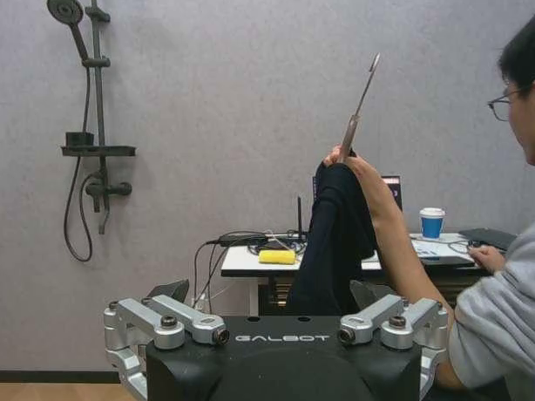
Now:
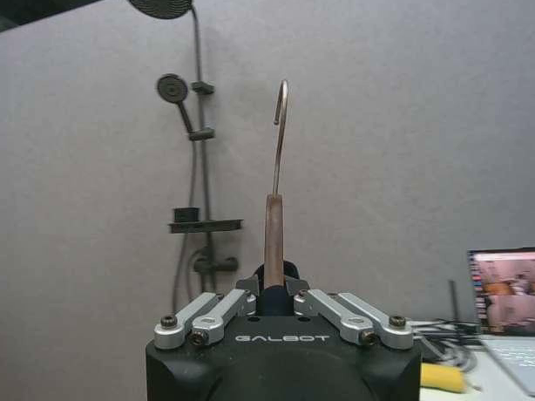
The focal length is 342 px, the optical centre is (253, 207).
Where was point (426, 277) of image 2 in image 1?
[286, 201]
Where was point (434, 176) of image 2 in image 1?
[297, 121]
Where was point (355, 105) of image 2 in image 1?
[240, 53]
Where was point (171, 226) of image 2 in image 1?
[63, 149]
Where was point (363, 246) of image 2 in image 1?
[240, 175]
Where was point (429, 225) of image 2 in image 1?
[290, 160]
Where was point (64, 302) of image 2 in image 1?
out of view
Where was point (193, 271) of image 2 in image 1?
[86, 195]
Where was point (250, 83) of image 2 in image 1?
[147, 18]
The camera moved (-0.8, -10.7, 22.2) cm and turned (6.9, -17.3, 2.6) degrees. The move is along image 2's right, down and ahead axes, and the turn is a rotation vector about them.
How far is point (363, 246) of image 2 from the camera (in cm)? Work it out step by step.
Same point in image 1: (240, 175)
Lens distortion: small
Without the rotation = (240, 175) rotated by (-6.9, 17.3, -2.6) degrees = (345, 214)
Parallax in y = 214 − 246 = -32 px
Pixels from centre = 214 − 207 = 7 px
Depth = (focal length × move down − pixels from centre × move ahead) / parallax = (342 × (-10.7) − 7 × 22.2) / (-32) = (-3659.4 − 155.4) / (-32) = -3814.8 / (-32) = 119.2 cm
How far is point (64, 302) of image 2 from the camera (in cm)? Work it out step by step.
Same point in image 1: out of view, so can't triangulate
Depth by eye ≈ 165.7 cm
